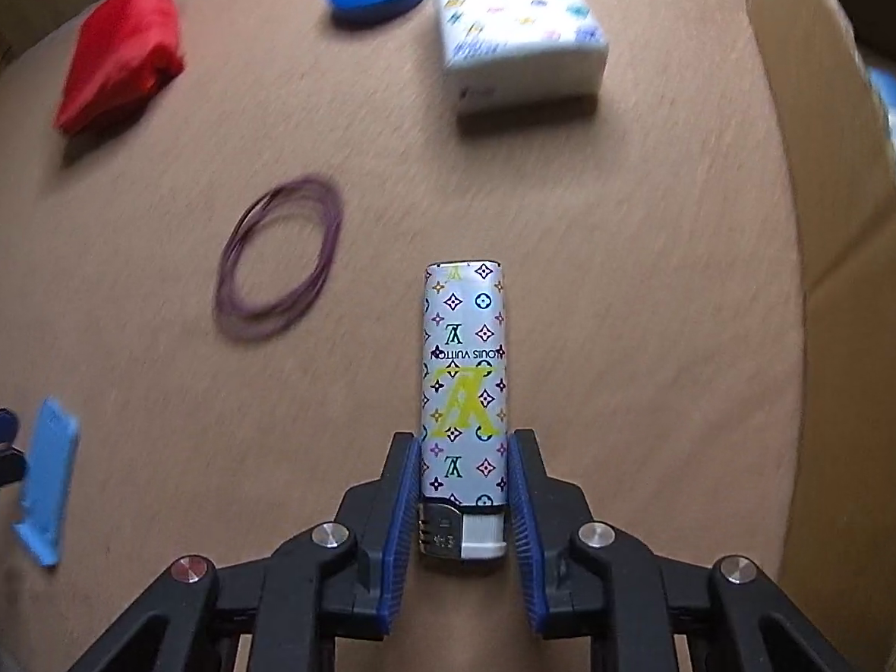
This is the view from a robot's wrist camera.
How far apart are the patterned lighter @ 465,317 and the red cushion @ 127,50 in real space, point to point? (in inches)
approximately 9in
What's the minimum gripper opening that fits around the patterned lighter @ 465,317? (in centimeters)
approximately 2cm
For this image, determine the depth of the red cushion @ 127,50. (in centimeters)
approximately 16cm
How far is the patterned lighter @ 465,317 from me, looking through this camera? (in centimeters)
approximately 12cm
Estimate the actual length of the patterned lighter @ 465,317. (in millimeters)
approximately 78mm
